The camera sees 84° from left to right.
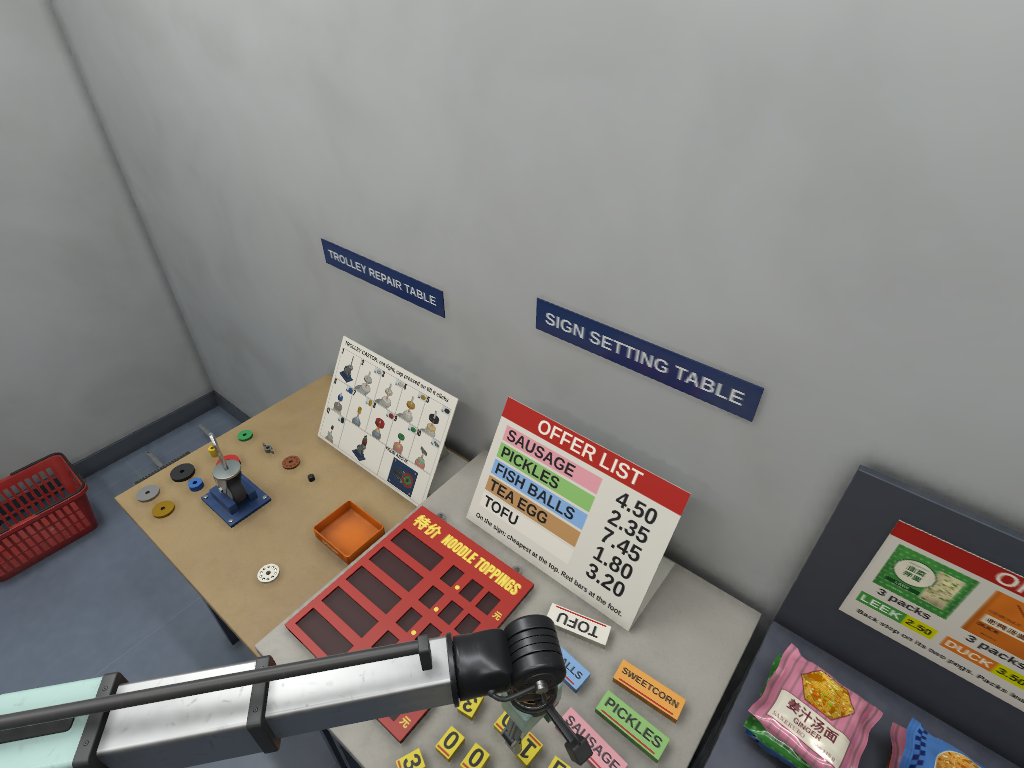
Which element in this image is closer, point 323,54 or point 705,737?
point 323,54

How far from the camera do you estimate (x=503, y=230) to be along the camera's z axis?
3.517ft

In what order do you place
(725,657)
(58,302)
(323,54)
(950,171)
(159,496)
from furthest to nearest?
1. (58,302)
2. (159,496)
3. (323,54)
4. (725,657)
5. (950,171)

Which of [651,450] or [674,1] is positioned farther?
[651,450]

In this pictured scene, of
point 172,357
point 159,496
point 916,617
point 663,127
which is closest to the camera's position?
point 663,127

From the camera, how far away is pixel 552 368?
1.176 meters

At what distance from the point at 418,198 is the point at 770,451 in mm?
826

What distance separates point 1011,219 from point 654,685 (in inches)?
33.49

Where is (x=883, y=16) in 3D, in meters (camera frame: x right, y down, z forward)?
(0.383, -0.379, 0.589)

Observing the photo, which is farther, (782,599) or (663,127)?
(782,599)

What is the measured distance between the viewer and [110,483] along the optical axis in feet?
8.106

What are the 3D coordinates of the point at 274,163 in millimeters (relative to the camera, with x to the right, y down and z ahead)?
(-607, -563, 1458)

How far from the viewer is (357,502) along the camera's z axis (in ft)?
4.697

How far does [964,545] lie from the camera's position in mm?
780

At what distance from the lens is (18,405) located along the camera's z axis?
219.4 centimetres

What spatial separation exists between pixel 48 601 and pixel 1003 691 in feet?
8.819

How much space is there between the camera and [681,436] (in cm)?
104.5

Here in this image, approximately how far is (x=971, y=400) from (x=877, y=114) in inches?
14.58

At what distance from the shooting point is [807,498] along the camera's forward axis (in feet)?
3.080

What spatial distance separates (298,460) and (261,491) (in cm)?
12.6

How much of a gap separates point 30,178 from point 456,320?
5.734 feet

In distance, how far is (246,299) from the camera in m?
2.009

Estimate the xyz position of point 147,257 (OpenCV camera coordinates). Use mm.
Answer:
(-1497, -520, 2346)
